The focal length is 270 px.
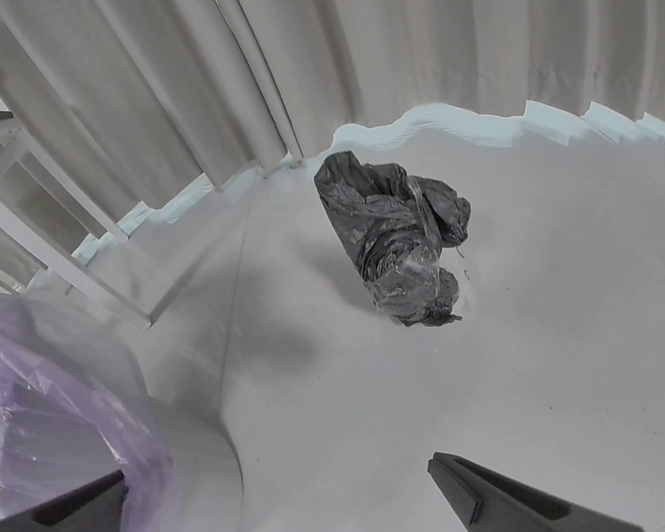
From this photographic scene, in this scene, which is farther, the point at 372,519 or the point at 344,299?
the point at 344,299

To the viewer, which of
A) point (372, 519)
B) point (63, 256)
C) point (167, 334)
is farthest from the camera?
point (167, 334)

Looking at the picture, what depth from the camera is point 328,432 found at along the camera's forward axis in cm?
24.1

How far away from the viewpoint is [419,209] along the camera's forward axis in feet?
0.626

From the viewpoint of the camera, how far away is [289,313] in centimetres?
34.6

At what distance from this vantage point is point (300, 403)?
266mm

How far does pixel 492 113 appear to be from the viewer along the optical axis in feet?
1.582

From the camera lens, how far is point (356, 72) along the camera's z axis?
18.77 inches

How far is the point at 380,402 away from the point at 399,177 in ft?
0.665

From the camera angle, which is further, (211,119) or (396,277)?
(211,119)

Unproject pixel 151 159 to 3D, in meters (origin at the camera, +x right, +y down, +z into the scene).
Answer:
(-0.405, -0.265, 0.552)

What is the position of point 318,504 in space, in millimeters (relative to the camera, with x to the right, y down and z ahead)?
(-7, 217, 195)

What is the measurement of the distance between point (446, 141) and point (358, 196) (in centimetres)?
43.9

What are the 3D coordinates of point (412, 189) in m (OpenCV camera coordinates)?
(0.054, -0.051, 0.185)

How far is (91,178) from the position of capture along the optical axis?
1.862 ft

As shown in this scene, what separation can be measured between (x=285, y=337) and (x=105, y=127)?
584mm

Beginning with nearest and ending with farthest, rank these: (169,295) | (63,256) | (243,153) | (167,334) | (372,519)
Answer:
(372,519), (63,256), (167,334), (169,295), (243,153)

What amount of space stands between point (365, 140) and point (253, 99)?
24.7cm

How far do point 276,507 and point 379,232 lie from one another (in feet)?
0.885

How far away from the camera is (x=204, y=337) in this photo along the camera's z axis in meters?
0.353

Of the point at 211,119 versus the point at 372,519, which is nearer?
the point at 372,519

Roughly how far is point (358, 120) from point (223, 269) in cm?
40.9

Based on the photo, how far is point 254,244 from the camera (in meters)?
0.455
